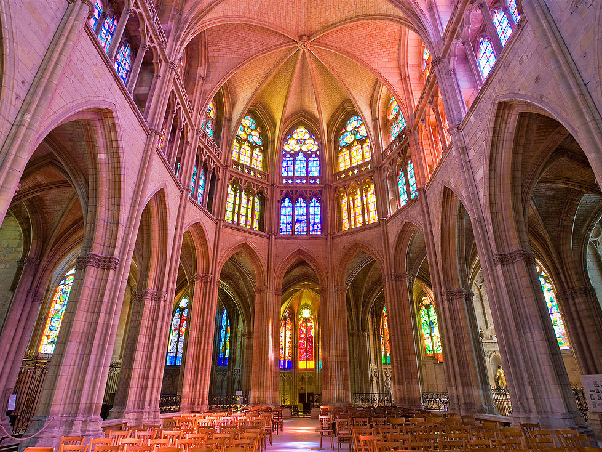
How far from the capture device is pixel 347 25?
2222 cm

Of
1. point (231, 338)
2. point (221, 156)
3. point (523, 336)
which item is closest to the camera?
point (523, 336)

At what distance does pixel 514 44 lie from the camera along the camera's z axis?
1047 centimetres

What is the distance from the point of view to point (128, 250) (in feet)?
39.1

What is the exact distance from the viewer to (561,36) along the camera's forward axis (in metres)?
8.64

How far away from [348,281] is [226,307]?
1310cm

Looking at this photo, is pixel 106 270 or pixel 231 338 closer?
pixel 106 270

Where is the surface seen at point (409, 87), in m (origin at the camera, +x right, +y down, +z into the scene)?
(6.20, -7.87, 20.95)

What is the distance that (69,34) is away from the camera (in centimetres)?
892

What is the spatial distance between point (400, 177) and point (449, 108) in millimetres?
7253

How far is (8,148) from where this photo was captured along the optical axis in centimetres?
714

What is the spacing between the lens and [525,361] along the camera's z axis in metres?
10.2

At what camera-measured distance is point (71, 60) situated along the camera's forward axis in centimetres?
920

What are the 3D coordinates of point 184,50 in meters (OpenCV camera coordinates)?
(-6.61, -9.94, 20.83)

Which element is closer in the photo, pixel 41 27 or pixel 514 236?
pixel 41 27

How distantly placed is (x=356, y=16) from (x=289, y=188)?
11309 millimetres

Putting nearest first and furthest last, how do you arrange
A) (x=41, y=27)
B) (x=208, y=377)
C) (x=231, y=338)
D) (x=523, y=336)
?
(x=41, y=27), (x=523, y=336), (x=208, y=377), (x=231, y=338)

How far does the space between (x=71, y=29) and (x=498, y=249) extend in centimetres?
1327

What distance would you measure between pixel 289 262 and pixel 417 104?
12.2 metres

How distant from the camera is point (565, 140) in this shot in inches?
499

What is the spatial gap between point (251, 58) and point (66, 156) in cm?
1399

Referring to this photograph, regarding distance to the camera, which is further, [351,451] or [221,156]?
[221,156]

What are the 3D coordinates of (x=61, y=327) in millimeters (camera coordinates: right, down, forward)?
(-6665, 2820, 10189)
